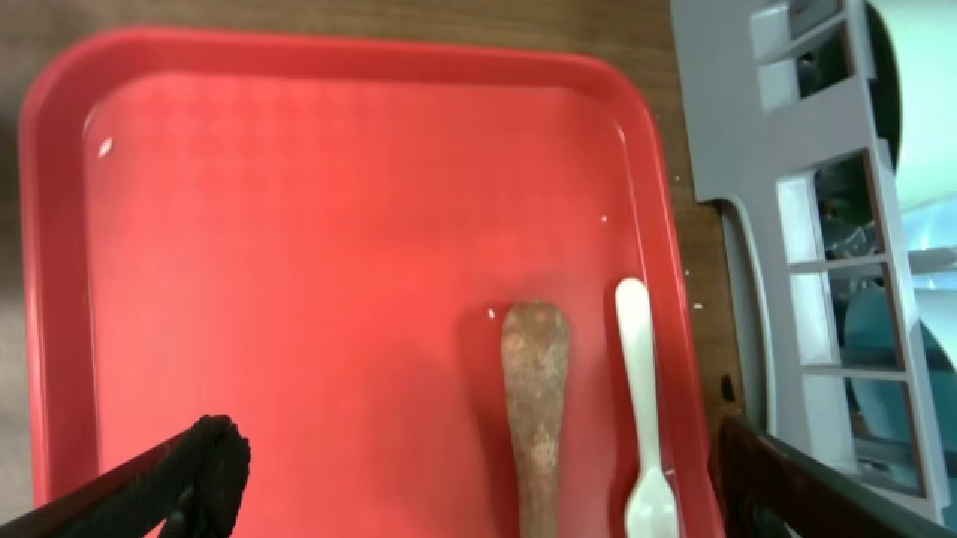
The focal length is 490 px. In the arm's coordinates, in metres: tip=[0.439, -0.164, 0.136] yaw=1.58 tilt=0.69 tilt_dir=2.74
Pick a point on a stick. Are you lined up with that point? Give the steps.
Stick: pixel (536, 411)
Going straight down, the gripper lands at: (382, 388)
Error right in the picture: about 0.069 m
Error up in the picture: about -0.010 m
Picture right, in the arm's axes = (cos(yaw), sin(yaw)) = (cos(1.58), sin(1.58)) = (-0.009, 1.000)
Picture up, in the arm's axes = (-sin(yaw), cos(yaw)) = (-1.000, -0.009)
Move = error right * picture right + error up * picture up = 0.069 * (-0.009, 1.000) + (-0.010) * (-1.000, -0.009) = (0.009, 0.069) m
Target = tip + move = (0.439, -0.164) + (0.009, 0.069) = (0.448, -0.095) m
Distance to move = sqrt(0.009^2 + 0.069^2) = 0.070 m
Lined up (within 0.02 m)? 0.070 >= 0.02, so no
